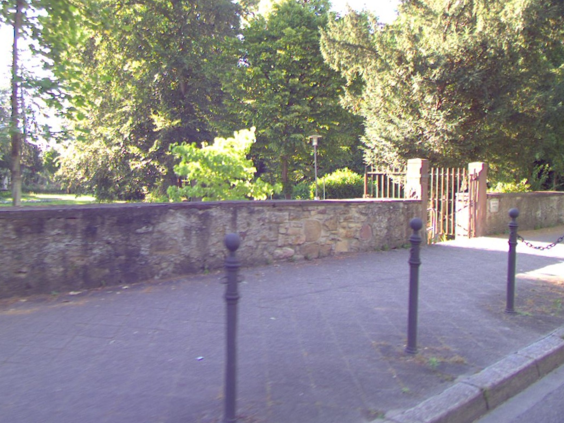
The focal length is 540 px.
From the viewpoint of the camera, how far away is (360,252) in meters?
9.14

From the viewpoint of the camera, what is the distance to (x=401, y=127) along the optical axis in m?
14.1

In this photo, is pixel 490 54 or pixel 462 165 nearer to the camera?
pixel 490 54

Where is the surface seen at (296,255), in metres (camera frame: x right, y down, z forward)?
(0.20, 0.63, 8.27)

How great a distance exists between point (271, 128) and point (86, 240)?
1887cm

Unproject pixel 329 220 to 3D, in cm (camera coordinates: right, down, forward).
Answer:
(73, 13, 876)

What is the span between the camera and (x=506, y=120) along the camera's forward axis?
15.4 meters

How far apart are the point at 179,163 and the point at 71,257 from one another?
15.5 ft

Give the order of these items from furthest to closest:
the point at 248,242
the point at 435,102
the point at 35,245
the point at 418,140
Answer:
the point at 435,102 → the point at 418,140 → the point at 248,242 → the point at 35,245

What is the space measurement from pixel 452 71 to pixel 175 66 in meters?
16.4

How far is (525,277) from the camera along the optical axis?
793cm

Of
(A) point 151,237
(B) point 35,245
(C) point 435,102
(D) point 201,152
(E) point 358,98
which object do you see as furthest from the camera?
(E) point 358,98

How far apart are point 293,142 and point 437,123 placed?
10.9 metres

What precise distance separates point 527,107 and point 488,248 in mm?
6850

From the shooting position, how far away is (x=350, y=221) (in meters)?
9.14

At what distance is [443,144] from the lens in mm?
14686

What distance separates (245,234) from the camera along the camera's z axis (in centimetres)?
750

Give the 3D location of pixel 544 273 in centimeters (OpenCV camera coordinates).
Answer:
(362, 82, 830)

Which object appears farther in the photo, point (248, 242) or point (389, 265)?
point (389, 265)

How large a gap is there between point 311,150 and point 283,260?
21.9 metres

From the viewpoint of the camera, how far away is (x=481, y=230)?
12930 mm

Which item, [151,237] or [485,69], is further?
[485,69]

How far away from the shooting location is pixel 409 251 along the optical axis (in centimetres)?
965
